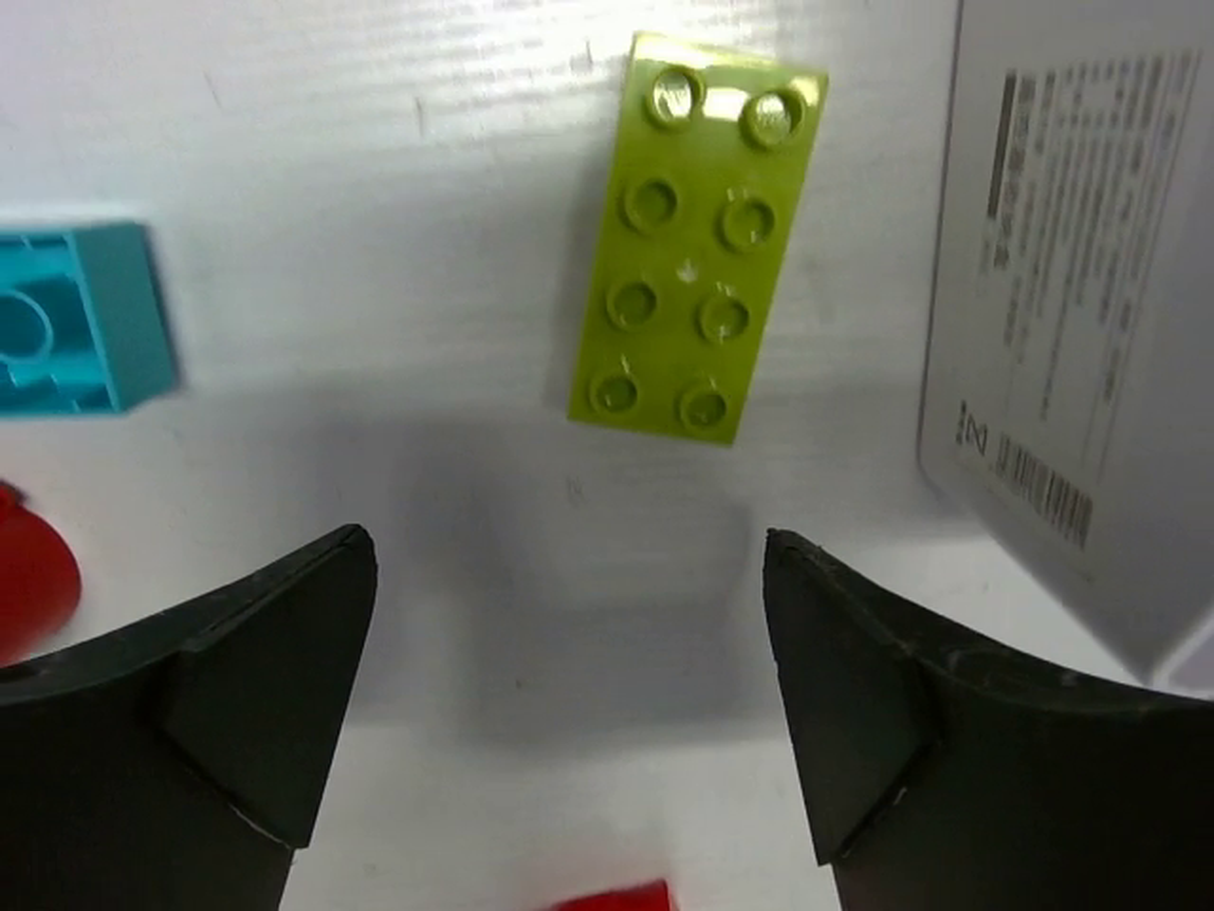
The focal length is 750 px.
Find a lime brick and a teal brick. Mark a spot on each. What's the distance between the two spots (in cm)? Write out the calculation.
Lime brick: pixel (700, 240), depth ≈ 12.3 cm
Teal brick: pixel (78, 321), depth ≈ 12.9 cm
Difference across the image ≈ 10.9 cm
Depth difference = 12.9 - 12.3 = 0.6 cm
Total distance = sqrt(difference across the image^2 + depth difference^2) = sqrt(10.9^2 + 0.6^2) = 10.9 cm
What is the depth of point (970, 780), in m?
0.066
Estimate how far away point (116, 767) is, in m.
0.070
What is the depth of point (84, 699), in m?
0.066
